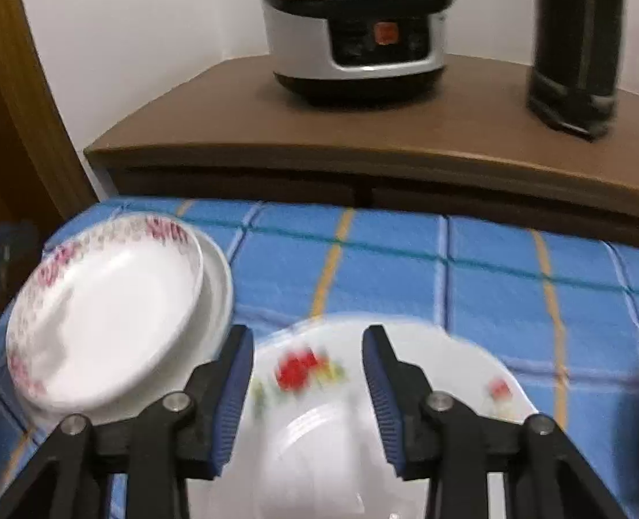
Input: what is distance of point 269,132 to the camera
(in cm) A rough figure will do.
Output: around 32 centimetres
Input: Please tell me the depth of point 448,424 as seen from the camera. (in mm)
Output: around 70 millimetres
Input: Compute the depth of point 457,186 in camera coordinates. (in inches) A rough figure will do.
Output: around 11 inches
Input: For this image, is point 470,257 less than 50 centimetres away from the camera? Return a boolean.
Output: true
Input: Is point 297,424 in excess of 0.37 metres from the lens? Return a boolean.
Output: false
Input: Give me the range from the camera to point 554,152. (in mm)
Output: around 255 millimetres
